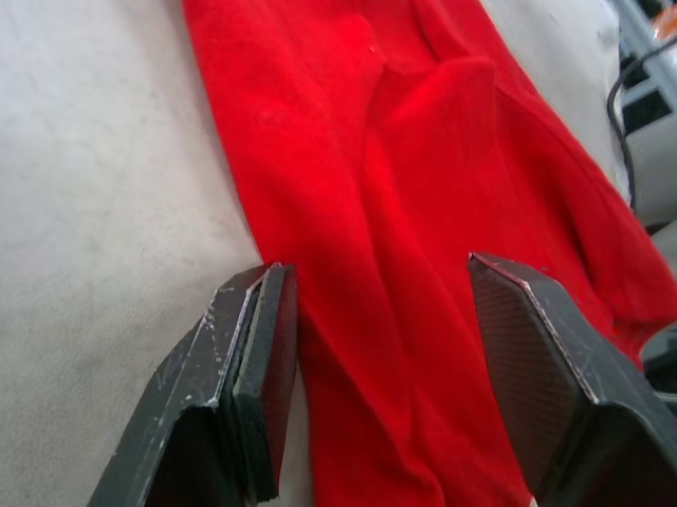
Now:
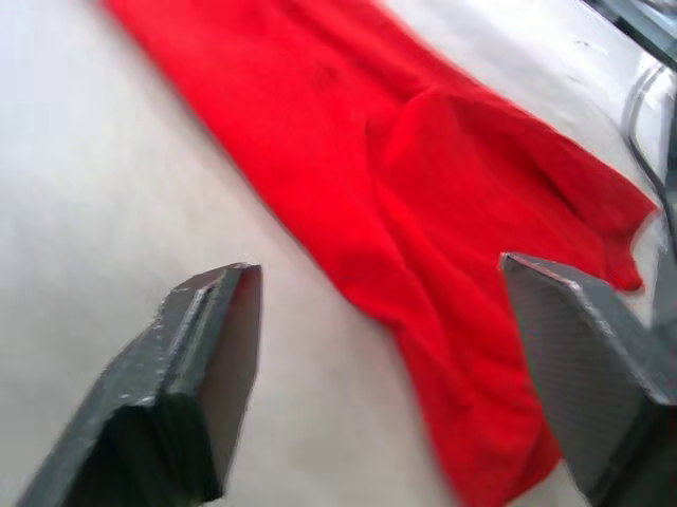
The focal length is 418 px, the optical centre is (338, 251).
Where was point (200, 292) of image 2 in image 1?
on the gripper
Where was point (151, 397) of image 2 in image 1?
on the gripper
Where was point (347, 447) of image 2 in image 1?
out of view
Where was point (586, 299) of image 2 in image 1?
on the gripper
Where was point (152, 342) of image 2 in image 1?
on the gripper
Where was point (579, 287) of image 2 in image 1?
on the gripper
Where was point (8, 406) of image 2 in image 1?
out of view
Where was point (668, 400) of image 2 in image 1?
on the gripper
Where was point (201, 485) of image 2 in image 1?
on the gripper
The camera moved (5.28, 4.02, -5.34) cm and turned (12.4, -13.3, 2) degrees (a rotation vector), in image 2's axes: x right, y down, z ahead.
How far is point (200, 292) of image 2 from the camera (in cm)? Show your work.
Same point in image 1: it moves with the camera, so can't triangulate
Estimated depth ≈ 7.3 cm
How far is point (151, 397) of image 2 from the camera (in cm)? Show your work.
Same point in image 1: it moves with the camera, so can't triangulate
Estimated depth ≈ 5.5 cm
